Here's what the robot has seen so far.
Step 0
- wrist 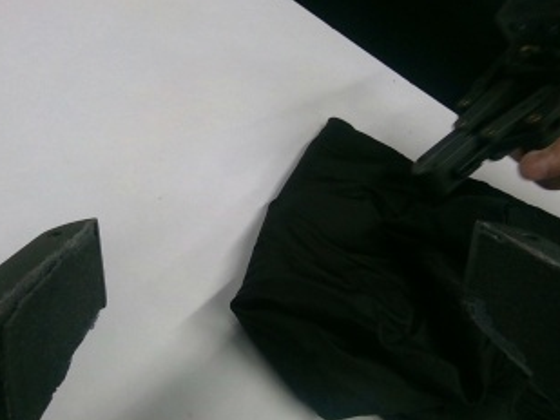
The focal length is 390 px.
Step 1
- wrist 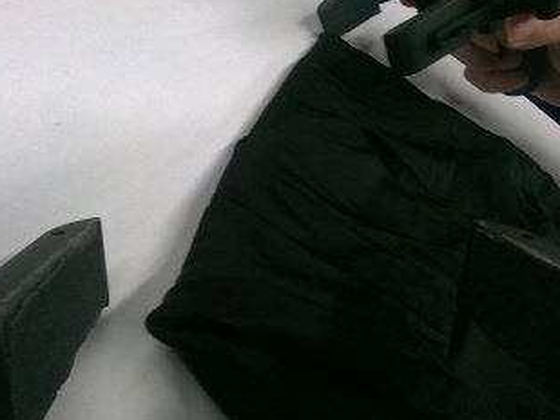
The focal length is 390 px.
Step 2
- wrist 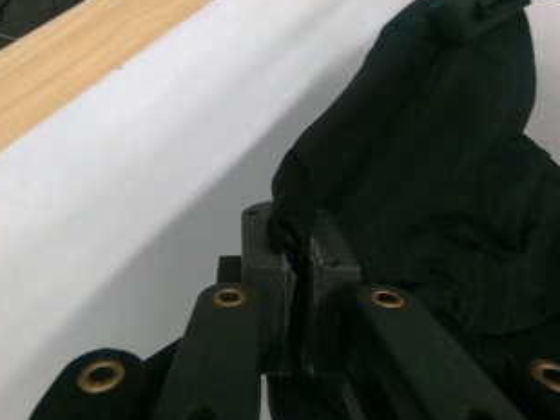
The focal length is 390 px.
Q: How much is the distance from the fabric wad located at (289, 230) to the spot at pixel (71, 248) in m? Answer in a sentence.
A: The fabric wad located at (289, 230) and the spot at pixel (71, 248) sit about 0.156 m from each other.
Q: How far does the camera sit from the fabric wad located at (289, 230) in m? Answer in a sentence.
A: The range from the camera to the fabric wad located at (289, 230) is 0.090 m.
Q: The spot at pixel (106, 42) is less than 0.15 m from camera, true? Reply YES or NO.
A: NO
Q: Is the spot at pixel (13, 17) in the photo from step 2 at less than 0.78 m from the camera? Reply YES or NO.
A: NO
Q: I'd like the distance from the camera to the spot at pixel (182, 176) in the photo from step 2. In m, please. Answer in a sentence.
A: The depth of the spot at pixel (182, 176) in the photo from step 2 is 0.227 m.
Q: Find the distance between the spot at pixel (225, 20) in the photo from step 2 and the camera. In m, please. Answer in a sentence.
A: The distance from the camera to the spot at pixel (225, 20) in the photo from step 2 is 0.299 m.
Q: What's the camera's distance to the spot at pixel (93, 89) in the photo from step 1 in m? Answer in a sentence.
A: The distance between the lens and the spot at pixel (93, 89) in the photo from step 1 is 0.136 m.
